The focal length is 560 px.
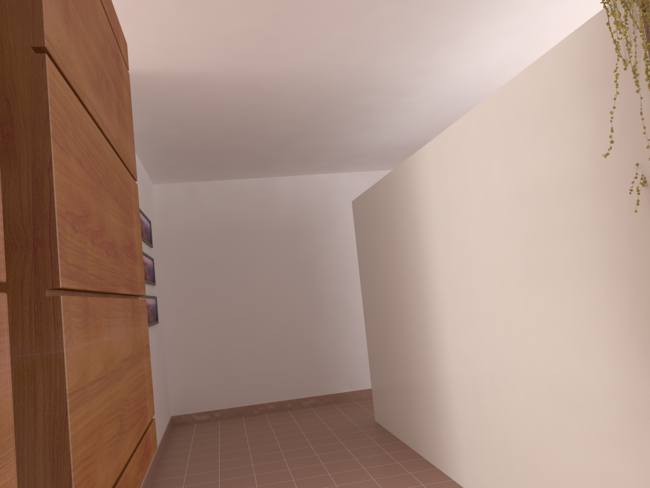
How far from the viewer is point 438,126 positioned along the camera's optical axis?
481 cm

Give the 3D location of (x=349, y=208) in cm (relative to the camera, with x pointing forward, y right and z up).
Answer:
(630, 27, 39)

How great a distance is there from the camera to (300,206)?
20.3ft

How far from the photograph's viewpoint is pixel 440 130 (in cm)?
496

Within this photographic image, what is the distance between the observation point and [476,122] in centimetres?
270

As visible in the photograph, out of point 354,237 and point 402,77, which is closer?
point 402,77

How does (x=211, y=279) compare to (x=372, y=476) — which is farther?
(x=211, y=279)

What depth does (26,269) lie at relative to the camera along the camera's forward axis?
2.48ft

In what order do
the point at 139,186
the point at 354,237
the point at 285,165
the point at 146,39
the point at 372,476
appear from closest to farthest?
the point at 146,39
the point at 372,476
the point at 139,186
the point at 285,165
the point at 354,237

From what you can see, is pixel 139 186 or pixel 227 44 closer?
pixel 227 44

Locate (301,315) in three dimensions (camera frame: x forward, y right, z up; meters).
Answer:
(6.08, -0.25, -0.77)

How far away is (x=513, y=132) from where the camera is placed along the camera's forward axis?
2387mm

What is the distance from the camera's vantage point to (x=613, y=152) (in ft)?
5.94

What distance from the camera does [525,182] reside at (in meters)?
2.33

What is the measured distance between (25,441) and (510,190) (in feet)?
7.04

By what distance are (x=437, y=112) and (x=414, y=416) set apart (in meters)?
2.30

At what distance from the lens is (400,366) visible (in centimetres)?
418

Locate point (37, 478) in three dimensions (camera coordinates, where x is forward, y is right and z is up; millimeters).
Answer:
(734, -375, -306)

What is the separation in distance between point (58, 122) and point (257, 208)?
209 inches

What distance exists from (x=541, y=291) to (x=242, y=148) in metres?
3.21

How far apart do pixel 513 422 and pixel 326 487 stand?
1.40m

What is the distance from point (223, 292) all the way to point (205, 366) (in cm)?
78

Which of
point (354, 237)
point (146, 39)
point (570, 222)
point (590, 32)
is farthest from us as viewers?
point (354, 237)
